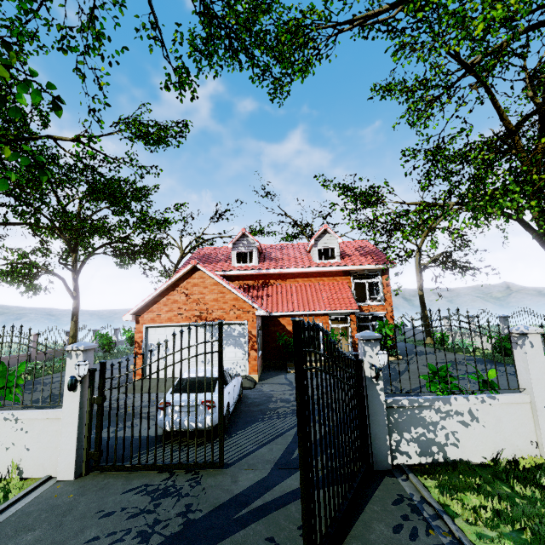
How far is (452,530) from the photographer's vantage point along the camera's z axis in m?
3.75

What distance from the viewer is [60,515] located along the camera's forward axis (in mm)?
4363

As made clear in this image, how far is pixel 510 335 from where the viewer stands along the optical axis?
228 inches

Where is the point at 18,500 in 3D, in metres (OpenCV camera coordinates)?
(-4.49, 4.03, 4.82)

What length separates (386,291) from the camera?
19328mm

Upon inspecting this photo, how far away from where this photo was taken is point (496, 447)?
5422mm

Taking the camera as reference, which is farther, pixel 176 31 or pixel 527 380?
pixel 176 31

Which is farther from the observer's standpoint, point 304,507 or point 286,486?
point 286,486

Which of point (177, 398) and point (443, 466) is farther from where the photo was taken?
point (177, 398)

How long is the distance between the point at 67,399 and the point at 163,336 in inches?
315

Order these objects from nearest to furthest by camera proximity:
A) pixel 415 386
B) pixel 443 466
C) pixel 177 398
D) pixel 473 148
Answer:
1. pixel 443 466
2. pixel 177 398
3. pixel 415 386
4. pixel 473 148

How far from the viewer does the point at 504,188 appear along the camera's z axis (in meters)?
10.1

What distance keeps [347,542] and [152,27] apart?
37.6 ft

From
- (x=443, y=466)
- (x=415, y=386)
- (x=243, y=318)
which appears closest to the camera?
(x=443, y=466)

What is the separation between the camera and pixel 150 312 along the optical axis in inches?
536

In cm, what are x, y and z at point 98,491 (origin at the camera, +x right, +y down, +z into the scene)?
(-316, 398, 495)

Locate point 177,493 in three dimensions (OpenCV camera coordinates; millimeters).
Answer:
(-1671, 3890, 4797)

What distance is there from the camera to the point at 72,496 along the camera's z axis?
4.85 metres

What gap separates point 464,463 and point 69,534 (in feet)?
22.5

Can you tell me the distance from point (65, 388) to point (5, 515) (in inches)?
77.6

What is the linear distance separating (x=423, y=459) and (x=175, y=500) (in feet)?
15.5

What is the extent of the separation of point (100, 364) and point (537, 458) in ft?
29.8

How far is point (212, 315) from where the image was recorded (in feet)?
44.2
